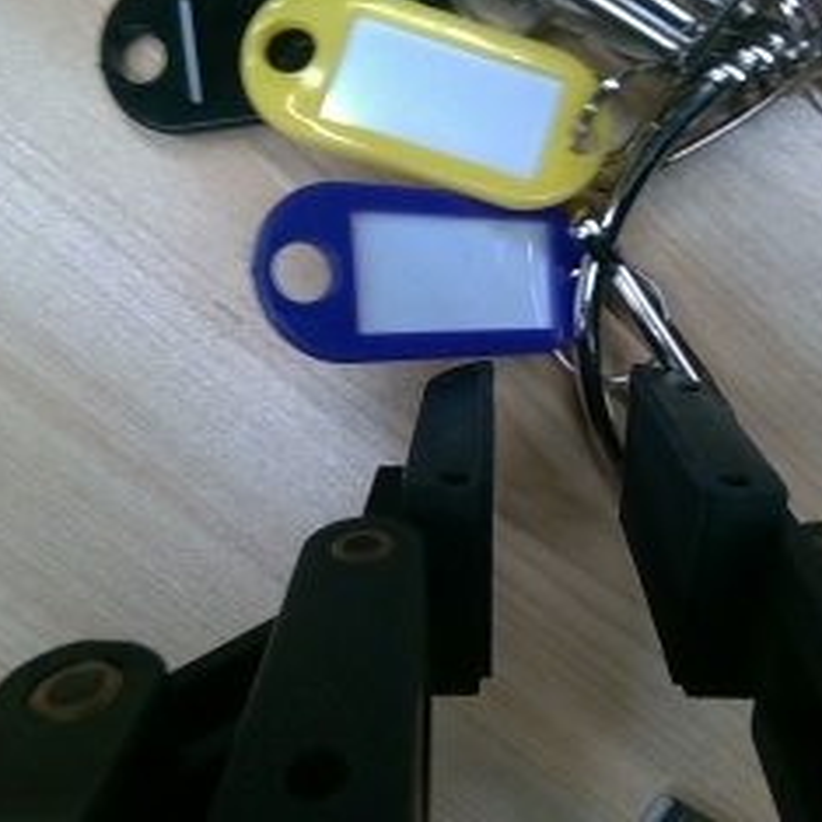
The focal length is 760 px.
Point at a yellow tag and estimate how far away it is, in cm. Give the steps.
Pixel: (393, 82)
Endpoints: (248, 35), (604, 151)
Apparent size = sqrt((604 - 248)^2 + (151 - 35)^2) = 374 px
Real size: about 5.0 cm
Distance from the camera = focal length * real size / apparent size = 760 * 5.0 / 374 = 10.2 cm
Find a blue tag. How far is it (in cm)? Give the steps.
Pixel: (404, 271)
Endpoints: (252, 265), (570, 289)
Apparent size = sqrt((570 - 252)^2 + (289 - 265)^2) = 319 px
Real size: about 4.5 cm
Distance from the camera = focal length * real size / apparent size = 760 * 4.5 / 319 = 10.7 cm
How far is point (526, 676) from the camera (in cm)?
12.4
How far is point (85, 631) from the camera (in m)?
0.120
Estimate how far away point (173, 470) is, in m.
0.116
